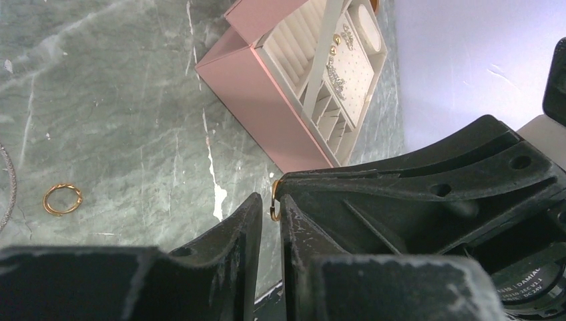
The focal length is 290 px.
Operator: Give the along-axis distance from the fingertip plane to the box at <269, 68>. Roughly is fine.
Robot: 13 cm in the pointing direction.
